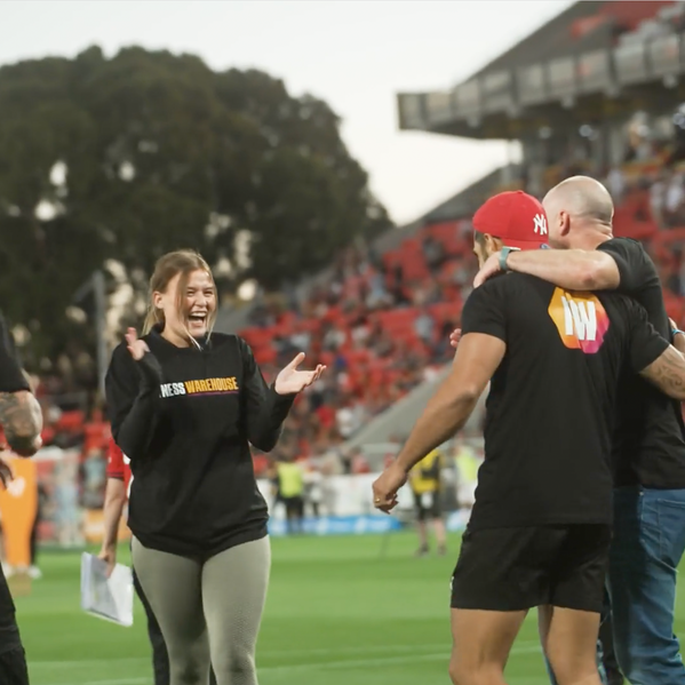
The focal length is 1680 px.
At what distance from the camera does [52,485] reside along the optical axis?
37.5 metres

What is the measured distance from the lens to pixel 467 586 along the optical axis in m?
6.03

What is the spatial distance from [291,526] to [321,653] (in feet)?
78.3

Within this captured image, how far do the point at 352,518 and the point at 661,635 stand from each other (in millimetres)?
29772

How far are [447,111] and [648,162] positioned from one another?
7055mm

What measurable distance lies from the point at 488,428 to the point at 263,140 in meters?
60.6

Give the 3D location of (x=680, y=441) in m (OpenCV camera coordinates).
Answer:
(1.42, 0.42, 7.04)

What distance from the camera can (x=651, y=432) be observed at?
696 cm

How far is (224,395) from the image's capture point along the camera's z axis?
23.6 feet

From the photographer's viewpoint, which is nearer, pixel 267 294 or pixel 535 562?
pixel 535 562

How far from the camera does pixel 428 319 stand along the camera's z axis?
44062 millimetres

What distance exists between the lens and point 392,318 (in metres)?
46.7

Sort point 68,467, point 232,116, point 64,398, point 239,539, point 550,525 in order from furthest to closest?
point 232,116 > point 64,398 > point 68,467 > point 239,539 > point 550,525

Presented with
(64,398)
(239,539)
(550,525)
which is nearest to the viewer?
(550,525)

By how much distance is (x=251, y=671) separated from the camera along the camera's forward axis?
23.1 feet

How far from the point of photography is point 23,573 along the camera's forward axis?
2177 centimetres

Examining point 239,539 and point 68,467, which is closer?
point 239,539

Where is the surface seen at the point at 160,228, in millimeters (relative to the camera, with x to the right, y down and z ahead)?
(-6349, -3993, 58754)

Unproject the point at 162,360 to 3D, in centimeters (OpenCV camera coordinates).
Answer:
(-77, 8, 723)

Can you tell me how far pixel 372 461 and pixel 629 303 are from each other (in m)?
31.7

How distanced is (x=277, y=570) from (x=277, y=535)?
12797 mm

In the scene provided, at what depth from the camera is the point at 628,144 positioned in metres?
48.1

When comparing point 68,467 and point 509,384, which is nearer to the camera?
point 509,384
